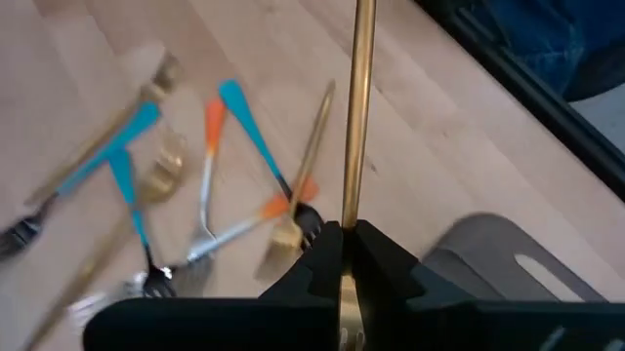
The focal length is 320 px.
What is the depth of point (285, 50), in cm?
30.9
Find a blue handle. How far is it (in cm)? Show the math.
Pixel: (146, 116)
Endpoints: (67, 193), (156, 105)
Span in the image = sqrt((156 - 67)^2 + (193 - 105)^2) = 125 px
True span ≈ 10.9 cm
Distance from the camera = focal length * true span / span in the image = 320 * 10.9 / 125 = 27.9 cm
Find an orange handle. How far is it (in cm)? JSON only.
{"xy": [216, 107], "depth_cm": 29.1}
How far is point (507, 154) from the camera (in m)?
0.265
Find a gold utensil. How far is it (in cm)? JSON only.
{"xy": [157, 89], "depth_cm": 30.2}
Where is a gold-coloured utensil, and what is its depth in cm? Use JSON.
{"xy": [159, 183], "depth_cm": 26.8}
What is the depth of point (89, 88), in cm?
30.9
